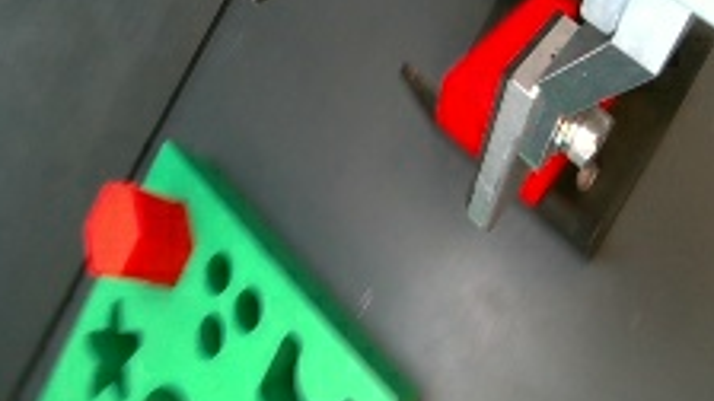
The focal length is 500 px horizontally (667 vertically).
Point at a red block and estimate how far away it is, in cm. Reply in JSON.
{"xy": [132, 233], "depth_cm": 31.3}
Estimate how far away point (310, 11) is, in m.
0.411
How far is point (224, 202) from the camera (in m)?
0.362
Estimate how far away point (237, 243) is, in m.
0.340
